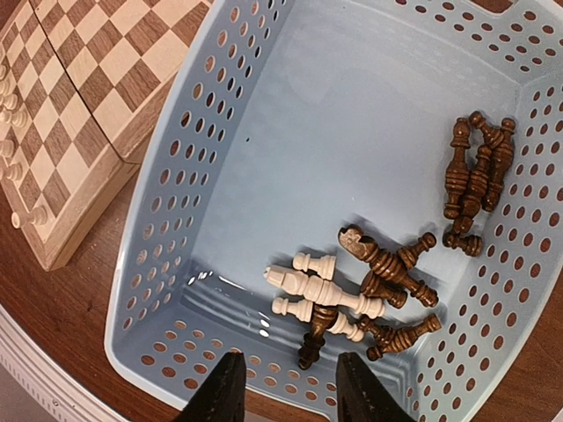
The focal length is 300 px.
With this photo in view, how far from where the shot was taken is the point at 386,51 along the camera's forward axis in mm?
183

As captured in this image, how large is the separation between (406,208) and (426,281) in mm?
55

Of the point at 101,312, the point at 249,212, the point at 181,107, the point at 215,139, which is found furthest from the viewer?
the point at 101,312

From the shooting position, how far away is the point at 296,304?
0.20m

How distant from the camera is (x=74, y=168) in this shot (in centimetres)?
19.5

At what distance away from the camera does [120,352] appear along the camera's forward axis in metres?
0.14

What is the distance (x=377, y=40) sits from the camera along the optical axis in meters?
0.18

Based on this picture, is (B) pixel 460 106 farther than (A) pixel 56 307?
No

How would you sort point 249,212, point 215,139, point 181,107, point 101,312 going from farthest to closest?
point 101,312, point 249,212, point 215,139, point 181,107

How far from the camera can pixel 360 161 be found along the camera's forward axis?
19.2 cm

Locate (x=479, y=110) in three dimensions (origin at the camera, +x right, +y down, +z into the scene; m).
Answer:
(0.141, -0.072, 0.177)

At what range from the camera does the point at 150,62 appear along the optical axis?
7.08 inches

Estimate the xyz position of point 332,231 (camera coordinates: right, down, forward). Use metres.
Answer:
(0.031, 0.015, 0.199)

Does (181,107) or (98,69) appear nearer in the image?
(181,107)

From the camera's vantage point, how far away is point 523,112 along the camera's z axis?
16.5 cm

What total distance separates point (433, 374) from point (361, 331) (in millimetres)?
63

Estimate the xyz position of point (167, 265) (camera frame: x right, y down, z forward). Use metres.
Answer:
(-0.076, 0.036, 0.180)

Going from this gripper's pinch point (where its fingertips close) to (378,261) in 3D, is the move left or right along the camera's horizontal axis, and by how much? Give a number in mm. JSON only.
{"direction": "right", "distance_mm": 57}

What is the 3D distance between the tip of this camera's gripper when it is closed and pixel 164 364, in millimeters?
104

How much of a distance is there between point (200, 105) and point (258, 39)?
63mm

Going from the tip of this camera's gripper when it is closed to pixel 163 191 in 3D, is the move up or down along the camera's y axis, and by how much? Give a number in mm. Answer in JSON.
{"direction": "up", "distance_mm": 63}

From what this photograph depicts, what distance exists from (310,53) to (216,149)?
93 millimetres

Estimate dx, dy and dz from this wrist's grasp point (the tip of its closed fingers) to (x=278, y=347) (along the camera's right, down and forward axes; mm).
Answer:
(-7, 49, 115)

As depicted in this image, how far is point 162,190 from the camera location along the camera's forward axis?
0.462ft

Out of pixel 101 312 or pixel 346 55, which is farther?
pixel 101 312

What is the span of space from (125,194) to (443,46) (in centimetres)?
27.2

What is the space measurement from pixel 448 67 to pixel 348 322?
198mm
